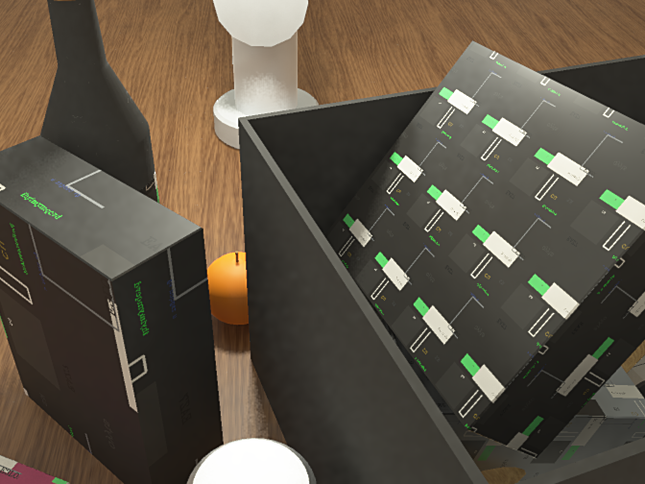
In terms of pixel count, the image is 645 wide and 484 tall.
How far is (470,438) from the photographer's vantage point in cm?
41.4

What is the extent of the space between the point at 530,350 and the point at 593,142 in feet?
0.365

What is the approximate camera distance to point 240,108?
87.5cm

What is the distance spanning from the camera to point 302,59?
3.624ft

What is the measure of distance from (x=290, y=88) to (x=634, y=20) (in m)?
0.754

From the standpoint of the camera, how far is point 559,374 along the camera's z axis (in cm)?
35.4

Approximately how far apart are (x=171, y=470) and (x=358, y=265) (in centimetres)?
18.0

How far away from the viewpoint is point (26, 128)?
35.66 inches

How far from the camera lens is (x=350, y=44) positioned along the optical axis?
1157 millimetres

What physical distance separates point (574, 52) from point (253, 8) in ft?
2.008

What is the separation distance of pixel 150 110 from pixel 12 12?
1.577 ft

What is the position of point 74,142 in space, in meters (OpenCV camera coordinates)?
(-0.167, -0.067, 0.481)

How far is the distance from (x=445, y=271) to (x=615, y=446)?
0.558 feet

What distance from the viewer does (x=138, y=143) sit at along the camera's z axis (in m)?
0.501

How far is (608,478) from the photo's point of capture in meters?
0.260

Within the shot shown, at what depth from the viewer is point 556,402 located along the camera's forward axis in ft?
1.196

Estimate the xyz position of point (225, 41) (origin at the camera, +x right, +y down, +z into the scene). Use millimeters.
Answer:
(-157, -323, 1156)

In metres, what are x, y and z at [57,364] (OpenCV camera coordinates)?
(-0.175, 0.081, 0.471)
